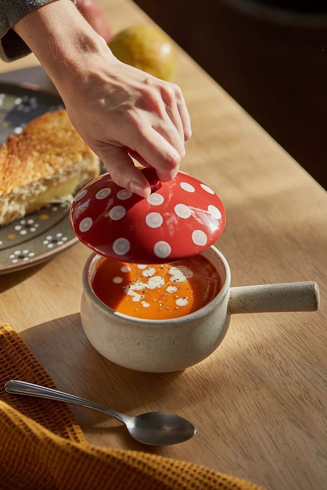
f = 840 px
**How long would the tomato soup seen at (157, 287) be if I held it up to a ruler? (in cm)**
Probably 11.0 cm.

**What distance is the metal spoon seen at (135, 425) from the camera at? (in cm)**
The camera is 67.6 cm from the metal spoon seen at (135, 425).

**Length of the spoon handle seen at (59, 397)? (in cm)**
It measures roughly 10.4 cm.

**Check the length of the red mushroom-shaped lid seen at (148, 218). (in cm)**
close to 11.9 cm

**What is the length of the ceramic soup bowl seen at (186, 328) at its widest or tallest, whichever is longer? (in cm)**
Estimated 19.2 cm.

